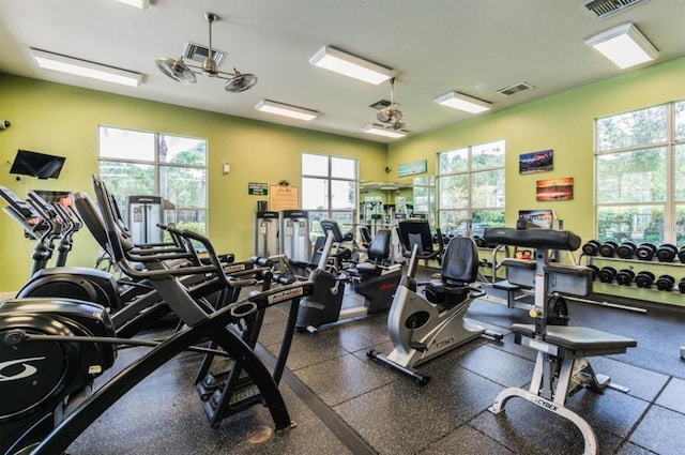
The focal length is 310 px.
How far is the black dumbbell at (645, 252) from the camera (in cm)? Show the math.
Edge pixels: (635, 251), (656, 251)
True size ≈ 32.3 cm
Size in the image = 656 - 635 = 21 px
Distance from the camera = focal length × true size / size in the image = 310 × 32.3 / 21 = 476.8 cm
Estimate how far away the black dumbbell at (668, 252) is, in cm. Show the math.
Edge pixels: (655, 253), (677, 253)
True size ≈ 32.1 cm
Size in the image = 677 - 655 = 22 px
Distance from the camera = focal length × true size / size in the image = 310 × 32.1 / 22 = 452.3 cm
